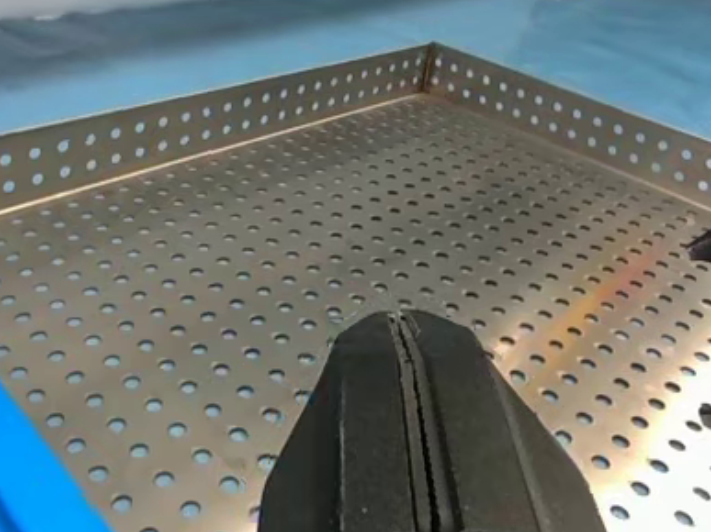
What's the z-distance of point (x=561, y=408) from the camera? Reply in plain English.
Somewhere near 29.2cm.
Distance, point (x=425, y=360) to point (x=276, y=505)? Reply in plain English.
Close to 2.4cm.
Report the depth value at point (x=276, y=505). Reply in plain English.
Around 7.0cm.
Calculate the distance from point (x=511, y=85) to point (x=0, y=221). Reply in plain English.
~35.8cm
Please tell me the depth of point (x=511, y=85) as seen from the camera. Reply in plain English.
Maybe 53.1cm.
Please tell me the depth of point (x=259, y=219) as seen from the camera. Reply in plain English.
Somewhere near 38.8cm.
